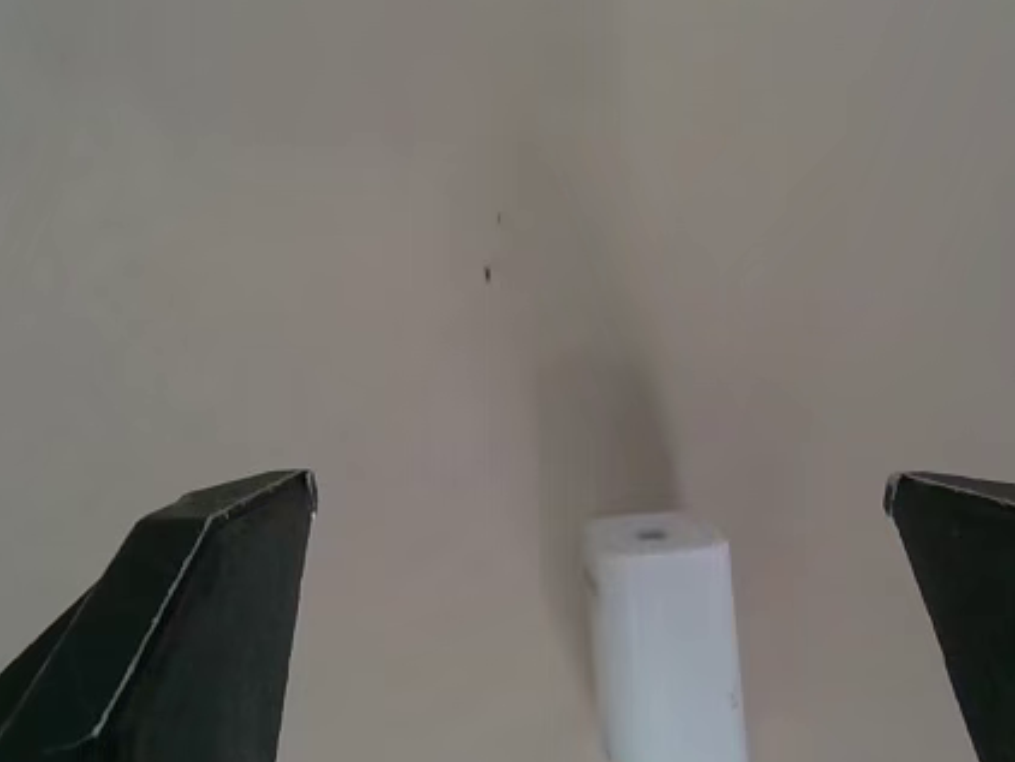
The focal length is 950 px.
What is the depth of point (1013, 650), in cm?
8.1
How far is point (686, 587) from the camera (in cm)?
14.5
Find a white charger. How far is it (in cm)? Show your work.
Position in the image: (665, 669)
Edge pixels: (600, 700), (741, 685)
Size in the image = √((741 − 600)² + (700 − 685)²) = 142 px
Physical size ≈ 2.2 cm
Distance from the camera = focal length × physical size / size in the image = 950 × 2.2 / 142 = 14.7 cm
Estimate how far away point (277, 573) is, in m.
0.092
